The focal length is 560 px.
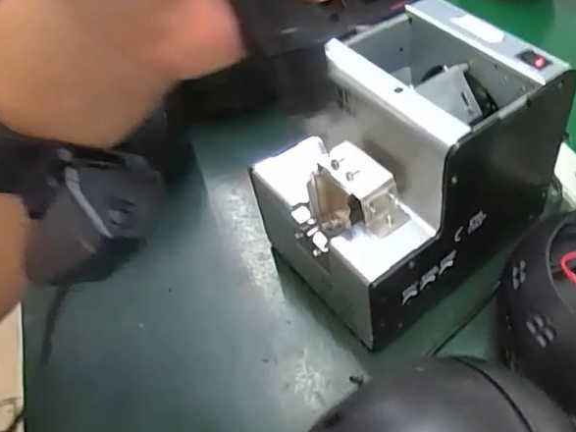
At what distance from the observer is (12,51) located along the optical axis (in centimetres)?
21.9

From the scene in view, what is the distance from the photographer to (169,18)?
199 mm

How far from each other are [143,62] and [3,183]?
74mm

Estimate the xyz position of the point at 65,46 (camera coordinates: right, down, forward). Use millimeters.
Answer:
(-73, -58, 209)

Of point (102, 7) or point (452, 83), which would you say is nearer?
point (102, 7)

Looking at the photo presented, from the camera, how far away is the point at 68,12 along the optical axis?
0.643 feet

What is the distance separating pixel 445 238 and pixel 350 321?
0.087 meters

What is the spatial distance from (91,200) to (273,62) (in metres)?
0.197

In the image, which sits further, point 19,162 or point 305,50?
point 305,50

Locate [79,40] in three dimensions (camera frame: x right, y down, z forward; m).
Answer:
(-0.067, -0.060, 0.205)

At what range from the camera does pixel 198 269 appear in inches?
17.12

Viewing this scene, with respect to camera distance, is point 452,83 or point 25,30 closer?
point 25,30

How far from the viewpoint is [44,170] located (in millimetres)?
239

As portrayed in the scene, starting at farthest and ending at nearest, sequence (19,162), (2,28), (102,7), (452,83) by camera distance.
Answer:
(452,83)
(19,162)
(2,28)
(102,7)

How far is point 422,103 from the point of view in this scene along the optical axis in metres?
0.306

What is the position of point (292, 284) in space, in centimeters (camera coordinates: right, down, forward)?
(0.7, 4.8, 41.7)

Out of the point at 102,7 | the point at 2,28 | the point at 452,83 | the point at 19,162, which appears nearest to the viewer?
the point at 102,7

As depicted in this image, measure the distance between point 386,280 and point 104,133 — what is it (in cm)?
15.9

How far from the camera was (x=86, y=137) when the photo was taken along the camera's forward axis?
0.244m

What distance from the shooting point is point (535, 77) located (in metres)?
0.302

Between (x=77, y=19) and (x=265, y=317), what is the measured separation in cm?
24.9

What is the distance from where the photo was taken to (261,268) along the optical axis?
42.6cm
